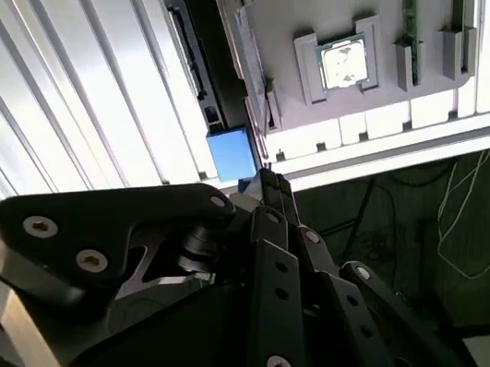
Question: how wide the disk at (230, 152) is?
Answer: 0.020 metres

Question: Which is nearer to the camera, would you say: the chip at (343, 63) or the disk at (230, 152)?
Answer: the disk

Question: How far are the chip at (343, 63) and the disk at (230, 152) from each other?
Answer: 0.163 metres

